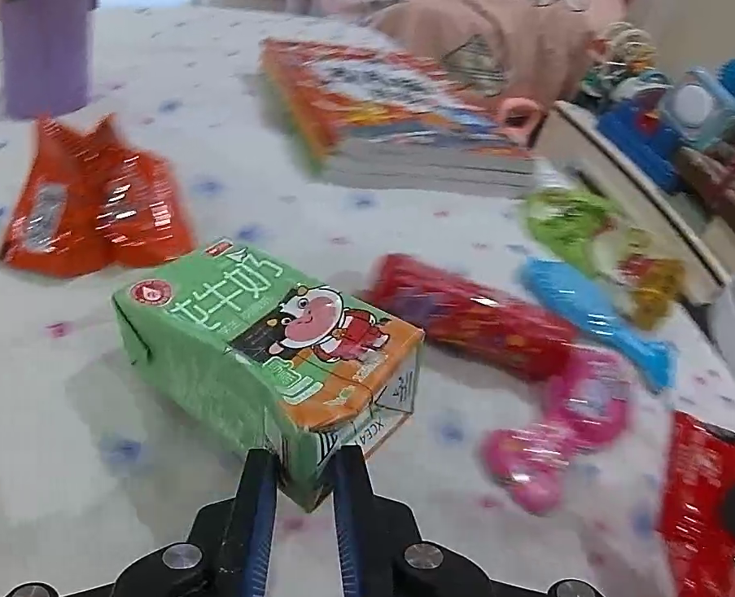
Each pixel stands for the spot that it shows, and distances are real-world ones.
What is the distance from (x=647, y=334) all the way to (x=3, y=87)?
43.3cm

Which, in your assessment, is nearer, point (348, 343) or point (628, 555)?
point (348, 343)

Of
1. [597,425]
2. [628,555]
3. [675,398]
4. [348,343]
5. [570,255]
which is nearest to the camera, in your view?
[348,343]

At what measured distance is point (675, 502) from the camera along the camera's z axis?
13.9cm

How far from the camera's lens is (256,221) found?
23.6 cm

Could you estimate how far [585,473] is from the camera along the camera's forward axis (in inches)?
7.38

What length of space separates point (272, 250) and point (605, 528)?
188mm

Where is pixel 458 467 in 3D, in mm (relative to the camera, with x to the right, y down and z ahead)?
(34, 60, 173)

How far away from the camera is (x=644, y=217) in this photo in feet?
3.551

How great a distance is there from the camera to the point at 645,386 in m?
0.240

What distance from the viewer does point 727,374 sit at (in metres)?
0.267

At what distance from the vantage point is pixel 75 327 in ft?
0.538

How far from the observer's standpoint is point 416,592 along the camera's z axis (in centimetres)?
7.0

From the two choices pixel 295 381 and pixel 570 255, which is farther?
pixel 570 255

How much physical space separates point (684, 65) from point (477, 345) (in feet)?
5.361

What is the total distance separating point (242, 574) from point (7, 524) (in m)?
0.095

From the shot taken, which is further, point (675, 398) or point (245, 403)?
point (675, 398)

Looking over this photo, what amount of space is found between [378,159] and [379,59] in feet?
0.543

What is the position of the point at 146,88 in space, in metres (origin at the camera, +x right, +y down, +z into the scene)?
(-0.153, -0.154, 0.313)

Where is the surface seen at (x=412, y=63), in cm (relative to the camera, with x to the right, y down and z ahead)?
(4.4, -20.6, 40.9)

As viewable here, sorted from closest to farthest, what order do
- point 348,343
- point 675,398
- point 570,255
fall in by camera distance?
point 348,343, point 675,398, point 570,255

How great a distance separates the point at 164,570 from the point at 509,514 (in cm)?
13.3

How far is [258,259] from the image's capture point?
0.510 feet
